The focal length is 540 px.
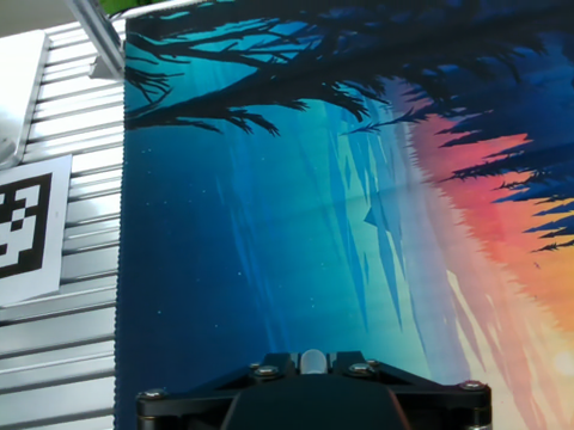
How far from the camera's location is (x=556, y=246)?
0.546 m

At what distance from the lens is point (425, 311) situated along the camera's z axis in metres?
0.540

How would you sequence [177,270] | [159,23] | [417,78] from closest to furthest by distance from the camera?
[177,270], [417,78], [159,23]

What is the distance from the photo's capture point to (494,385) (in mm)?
488

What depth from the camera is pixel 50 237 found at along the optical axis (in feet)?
2.280

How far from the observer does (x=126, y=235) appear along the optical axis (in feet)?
2.203

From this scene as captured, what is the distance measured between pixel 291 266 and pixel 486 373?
228 mm

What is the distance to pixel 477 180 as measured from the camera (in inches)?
23.95

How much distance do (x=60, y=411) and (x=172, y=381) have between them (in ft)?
0.394

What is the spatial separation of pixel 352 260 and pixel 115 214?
0.310 m

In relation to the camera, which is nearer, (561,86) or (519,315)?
(519,315)

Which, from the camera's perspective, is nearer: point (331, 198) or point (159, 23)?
point (331, 198)

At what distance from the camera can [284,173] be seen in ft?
2.207

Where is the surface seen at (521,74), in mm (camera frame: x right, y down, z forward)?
(299, -179, 679)

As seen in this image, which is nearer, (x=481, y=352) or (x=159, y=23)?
(x=481, y=352)

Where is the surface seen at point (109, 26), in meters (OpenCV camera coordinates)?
(-0.256, -0.273, 0.806)

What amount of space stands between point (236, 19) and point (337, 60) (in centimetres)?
19.9

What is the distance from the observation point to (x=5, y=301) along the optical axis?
2.153 feet

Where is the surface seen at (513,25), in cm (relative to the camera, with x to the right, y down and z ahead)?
(31.0, -25.9, 73.0)

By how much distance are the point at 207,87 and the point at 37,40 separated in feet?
1.104

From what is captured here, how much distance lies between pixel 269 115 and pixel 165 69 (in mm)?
202

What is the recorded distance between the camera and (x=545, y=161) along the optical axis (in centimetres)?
60.2

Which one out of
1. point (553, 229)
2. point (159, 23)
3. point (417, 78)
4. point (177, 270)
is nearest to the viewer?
point (553, 229)
